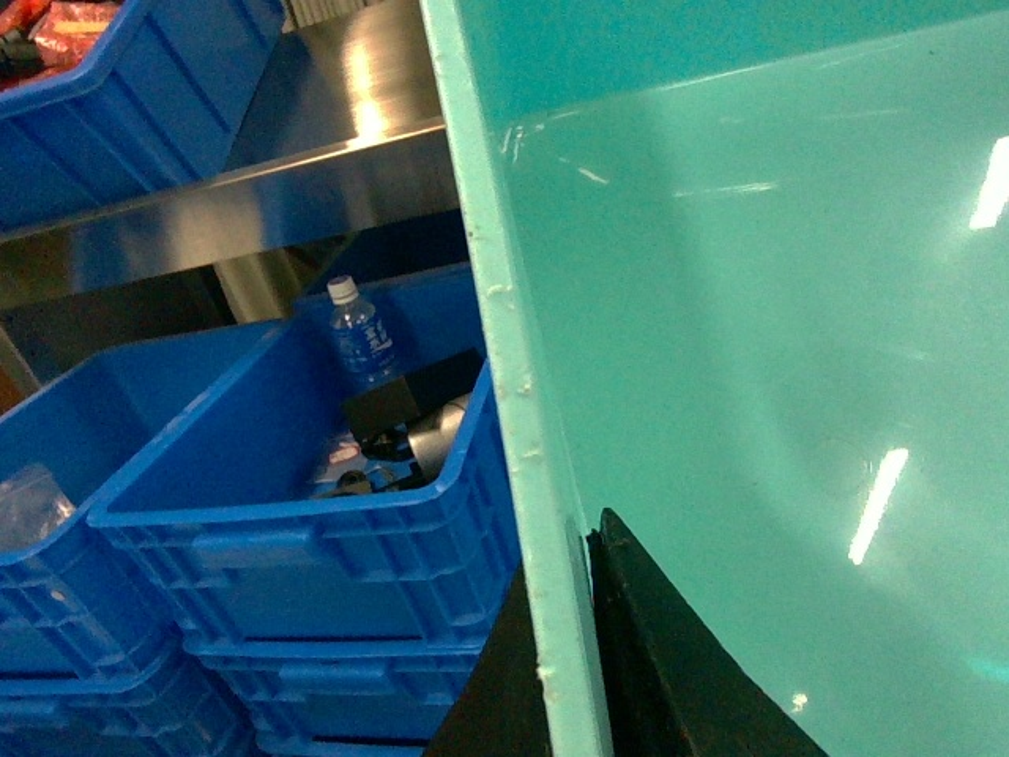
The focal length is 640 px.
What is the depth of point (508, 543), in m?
0.56
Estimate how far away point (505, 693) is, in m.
0.07
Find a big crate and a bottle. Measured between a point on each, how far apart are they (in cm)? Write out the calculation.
Big crate: pixel (82, 615), depth ≈ 53.6 cm
Bottle: pixel (366, 354), depth ≈ 76.1 cm
Offset across the image ≈ 29.9 cm
Depth offset = 76.1 − 53.6 = 22.5 cm
Straight-line distance = √(offset across the image² + depth offset²) = √(29.9² + 22.5²) = 37.4 cm
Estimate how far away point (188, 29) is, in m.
0.70
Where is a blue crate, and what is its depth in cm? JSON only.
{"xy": [254, 560], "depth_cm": 47.1}
